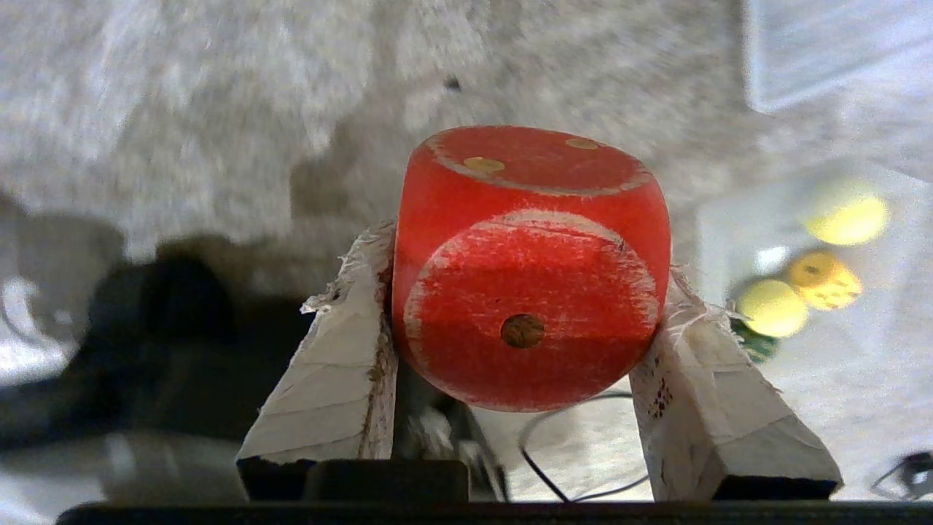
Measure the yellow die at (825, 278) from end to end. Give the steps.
Actual size ≈ 5.3 cm
Edges: (805, 299), (842, 263)
Apparent size = √((842 − 805)² + (299 − 263)²) = 52 px
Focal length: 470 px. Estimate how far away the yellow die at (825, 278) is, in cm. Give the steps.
Distance from the camera = focal length × actual size ÷ apparent size = 470 × 5.3 ÷ 52 = 47.9 cm
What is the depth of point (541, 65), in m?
0.398
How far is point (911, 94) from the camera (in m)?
0.428
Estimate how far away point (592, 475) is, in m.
0.792
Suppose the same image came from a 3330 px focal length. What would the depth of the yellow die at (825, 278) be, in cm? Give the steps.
Distance from the camera = focal length × actual size ÷ apparent size = 3330 × 5.3 ÷ 52 = 339.4 cm
